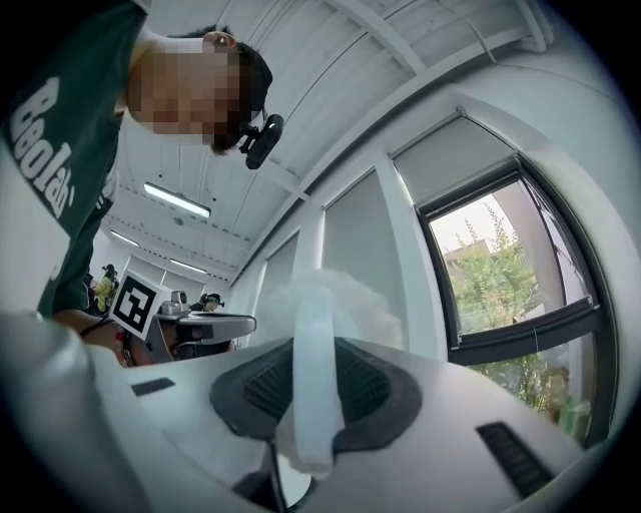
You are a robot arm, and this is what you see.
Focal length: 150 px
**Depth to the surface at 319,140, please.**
Depth: 130.8 cm.

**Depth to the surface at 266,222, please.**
Depth: 247.4 cm.

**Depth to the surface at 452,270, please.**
Depth: 63.5 cm.

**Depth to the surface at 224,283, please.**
Depth: 521.4 cm.

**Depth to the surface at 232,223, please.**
Depth: 250.5 cm.

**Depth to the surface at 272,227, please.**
Depth: 228.8 cm.

